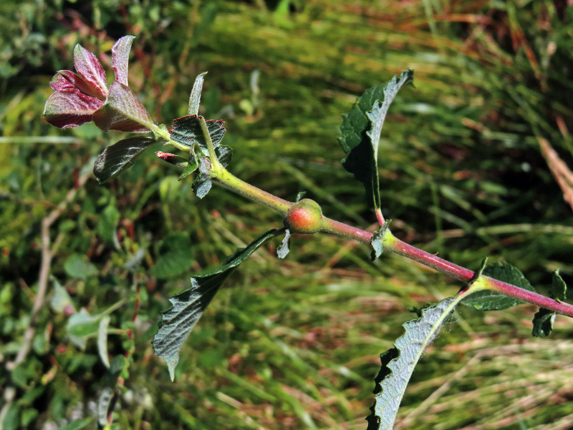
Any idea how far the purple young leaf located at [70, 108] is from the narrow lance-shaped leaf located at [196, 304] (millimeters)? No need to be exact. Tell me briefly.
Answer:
Around 62 mm.
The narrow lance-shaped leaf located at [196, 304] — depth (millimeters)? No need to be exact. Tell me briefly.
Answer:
About 198 mm from the camera.
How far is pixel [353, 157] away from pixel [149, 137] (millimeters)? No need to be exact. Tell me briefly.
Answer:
It's about 69 mm.
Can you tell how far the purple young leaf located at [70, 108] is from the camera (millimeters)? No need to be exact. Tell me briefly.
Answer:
168 mm from the camera.
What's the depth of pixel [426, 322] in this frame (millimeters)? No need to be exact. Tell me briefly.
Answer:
Depth: 195 mm.
